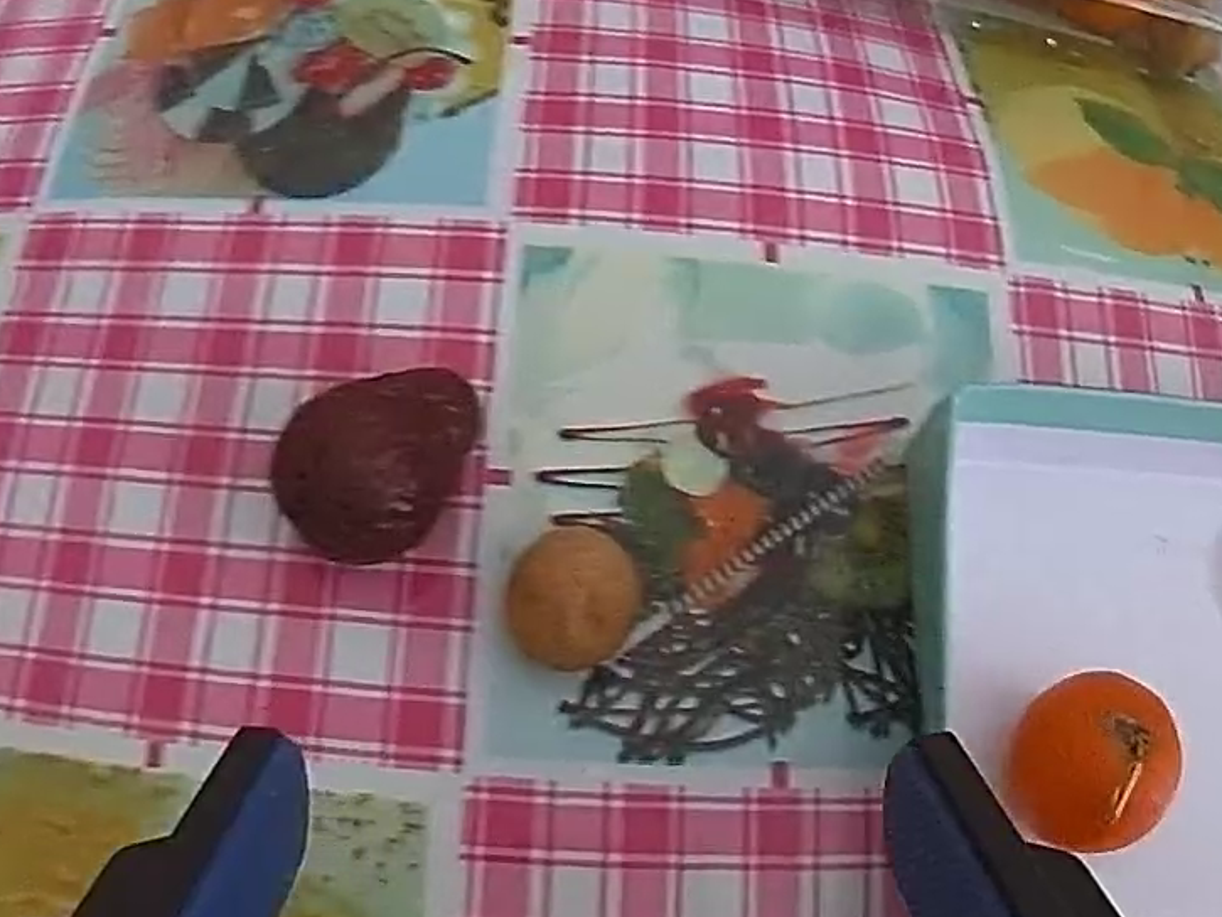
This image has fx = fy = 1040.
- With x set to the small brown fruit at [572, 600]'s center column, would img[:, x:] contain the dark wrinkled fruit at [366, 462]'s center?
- No
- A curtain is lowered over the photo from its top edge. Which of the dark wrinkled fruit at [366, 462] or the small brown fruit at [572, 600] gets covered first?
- The dark wrinkled fruit
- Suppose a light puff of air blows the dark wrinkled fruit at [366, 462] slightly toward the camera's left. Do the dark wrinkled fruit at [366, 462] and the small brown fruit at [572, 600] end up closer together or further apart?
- Further apart
